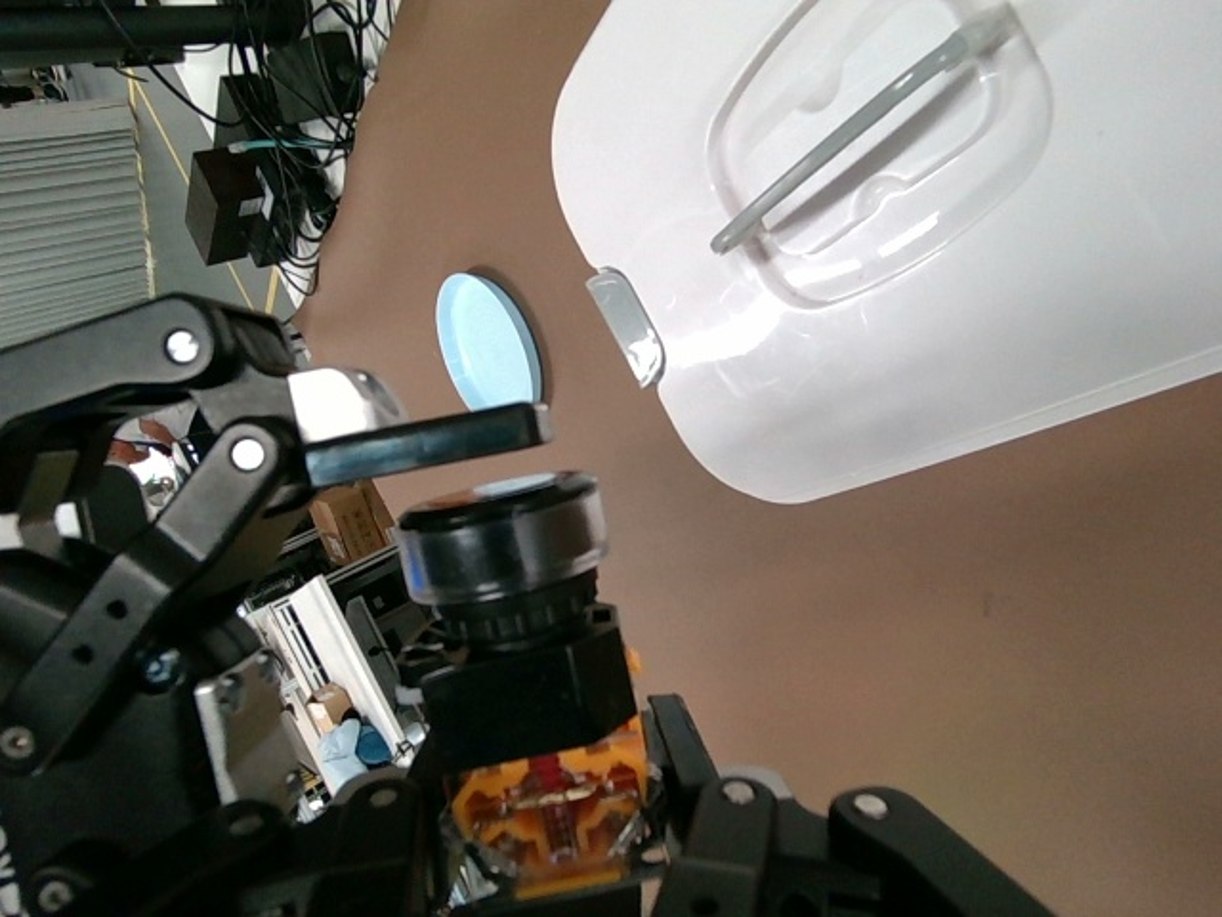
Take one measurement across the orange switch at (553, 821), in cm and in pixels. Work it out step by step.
Real size ≈ 2.7 cm
Edges: (481, 846), (646, 791)
Size in pixels = √((646 − 481)² + (846 − 791)²) = 174 px
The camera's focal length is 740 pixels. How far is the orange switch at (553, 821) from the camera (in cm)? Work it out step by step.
Distance = focal length × real size ÷ size in pixels = 740 × 2.7 ÷ 174 = 11.5 cm
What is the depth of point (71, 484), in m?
0.177
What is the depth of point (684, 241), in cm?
33.6
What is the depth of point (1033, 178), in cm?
22.1
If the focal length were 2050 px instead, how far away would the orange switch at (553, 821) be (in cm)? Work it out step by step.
Distance = focal length × real size ÷ size in pixels = 2050 × 2.7 ÷ 174 = 31.8 cm
